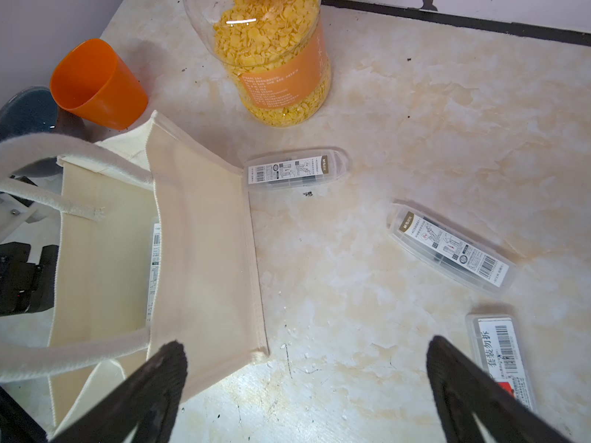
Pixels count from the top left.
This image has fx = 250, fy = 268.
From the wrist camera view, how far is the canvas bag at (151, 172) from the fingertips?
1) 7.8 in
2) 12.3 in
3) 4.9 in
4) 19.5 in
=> 1) 7.8 in
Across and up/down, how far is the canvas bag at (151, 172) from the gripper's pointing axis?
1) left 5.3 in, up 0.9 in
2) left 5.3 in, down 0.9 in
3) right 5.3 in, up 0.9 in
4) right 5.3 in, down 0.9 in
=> 1) left 5.3 in, up 0.9 in
